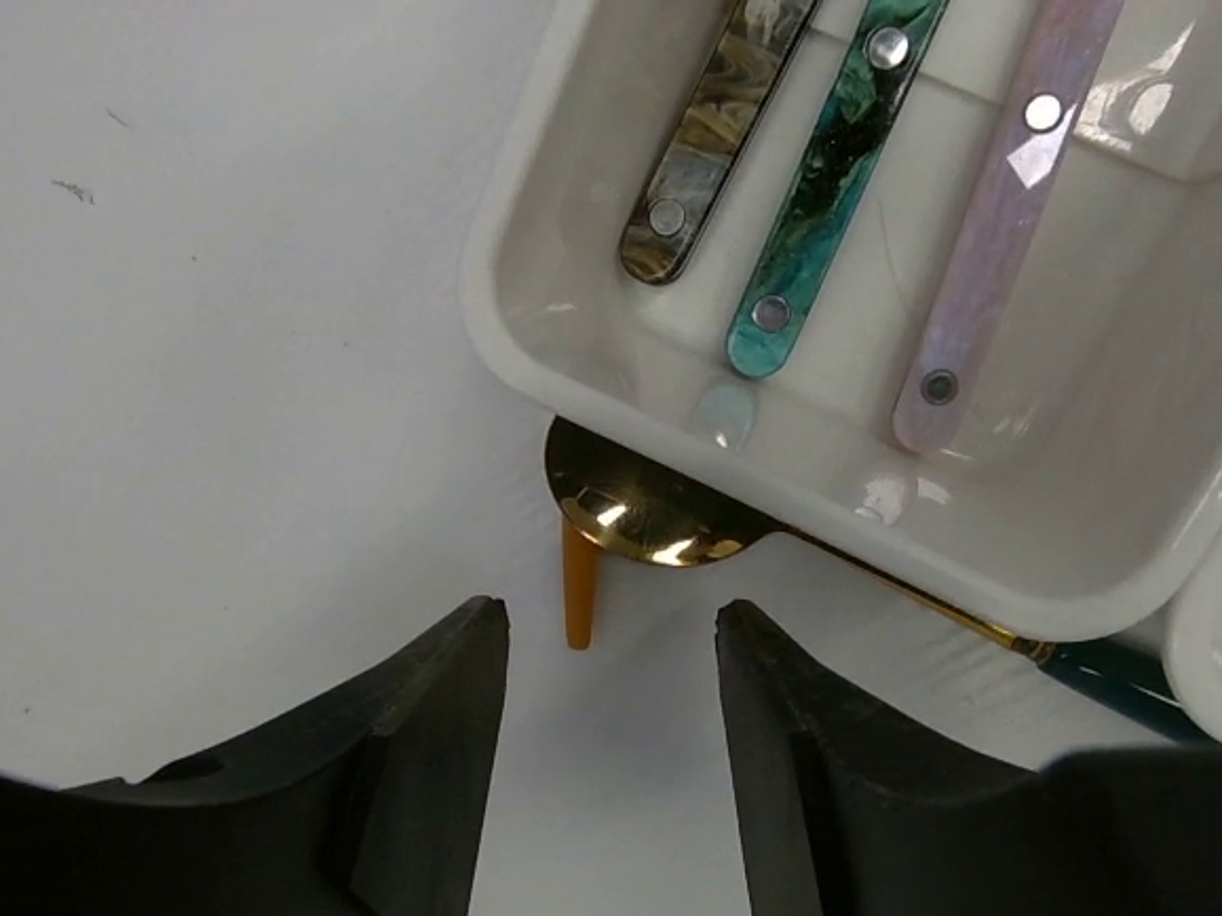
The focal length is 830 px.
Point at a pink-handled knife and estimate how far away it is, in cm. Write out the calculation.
Location: (1071, 32)
Endpoints: (969, 206), (1036, 232)
Size in the image = √((1036 - 969)² + (232 - 206)²) = 72 px
Actual size ≈ 1.2 cm
Depth = focal length × actual size / size in the image = 830 × 1.2 / 72 = 13.8 cm
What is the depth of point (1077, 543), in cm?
11.3
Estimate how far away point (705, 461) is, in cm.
10.7
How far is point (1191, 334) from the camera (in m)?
0.113
